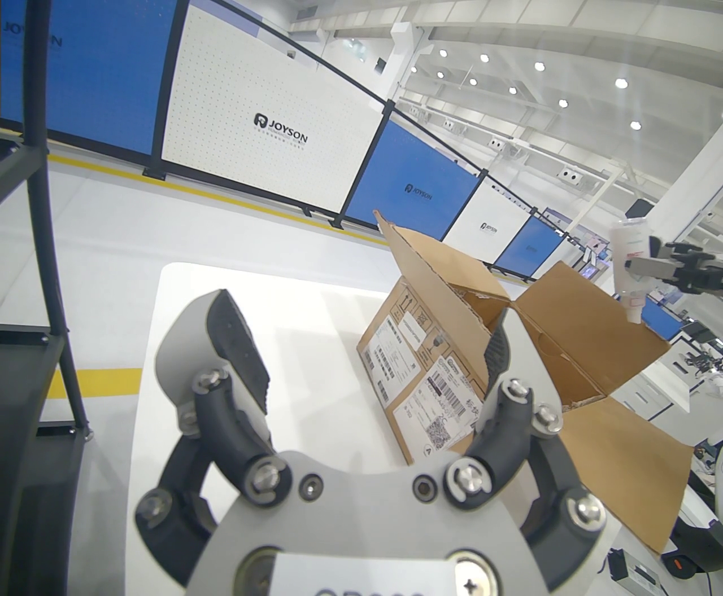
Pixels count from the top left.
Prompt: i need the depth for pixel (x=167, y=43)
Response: 144 centimetres

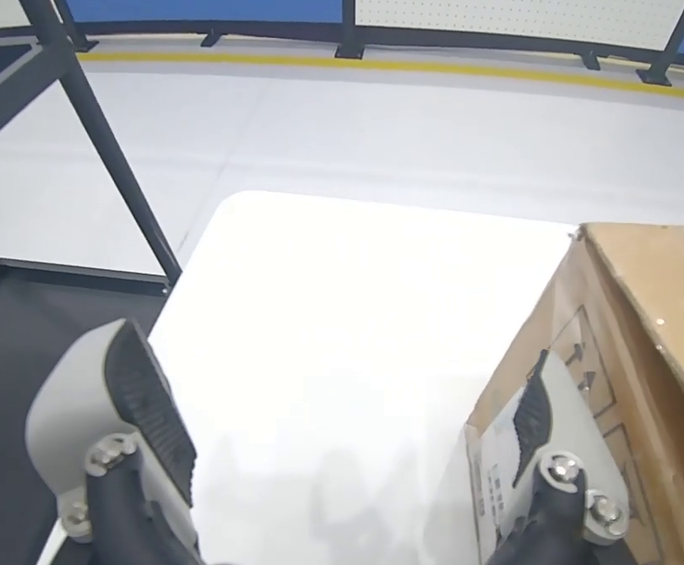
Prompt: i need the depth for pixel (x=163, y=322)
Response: 31 centimetres

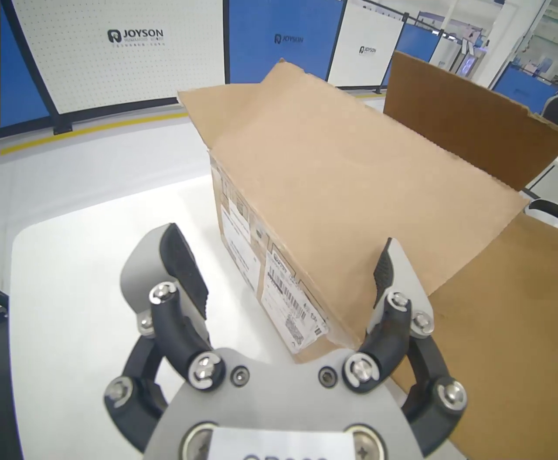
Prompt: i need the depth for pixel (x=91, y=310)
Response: 25 centimetres

